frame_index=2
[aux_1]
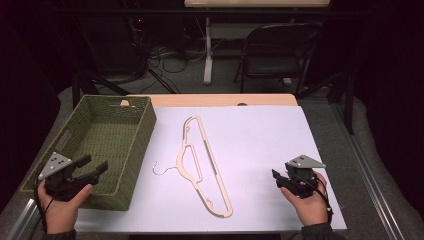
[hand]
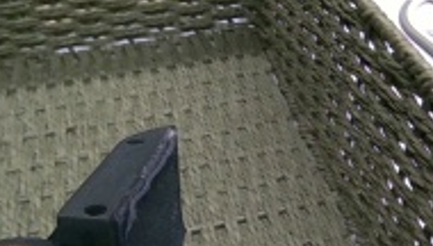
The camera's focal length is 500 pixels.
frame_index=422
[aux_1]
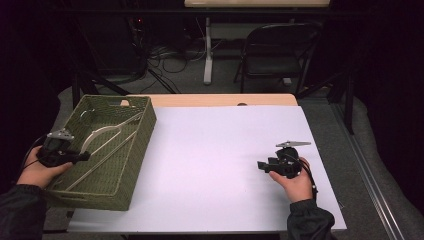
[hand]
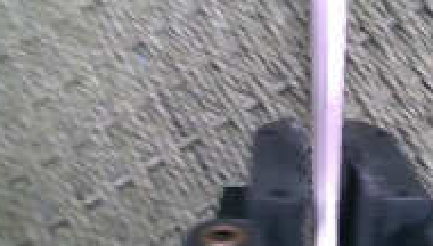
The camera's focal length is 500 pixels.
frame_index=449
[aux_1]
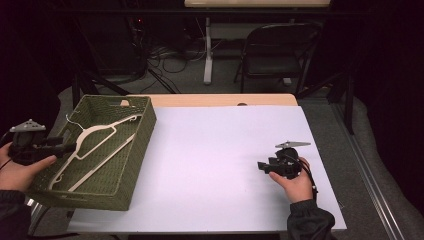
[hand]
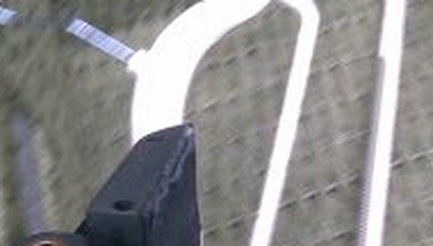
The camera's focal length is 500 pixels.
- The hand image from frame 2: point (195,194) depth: 28 centimeters
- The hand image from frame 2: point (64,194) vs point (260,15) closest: Point (64,194)
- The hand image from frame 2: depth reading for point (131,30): 39 centimeters
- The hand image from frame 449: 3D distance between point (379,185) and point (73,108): 17 centimeters
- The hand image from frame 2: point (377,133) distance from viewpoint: 21 centimeters
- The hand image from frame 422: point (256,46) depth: 19 centimeters
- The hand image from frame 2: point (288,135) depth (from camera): 31 centimeters
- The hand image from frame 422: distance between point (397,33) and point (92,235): 13 centimeters
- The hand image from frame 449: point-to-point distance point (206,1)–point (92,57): 8 centimeters
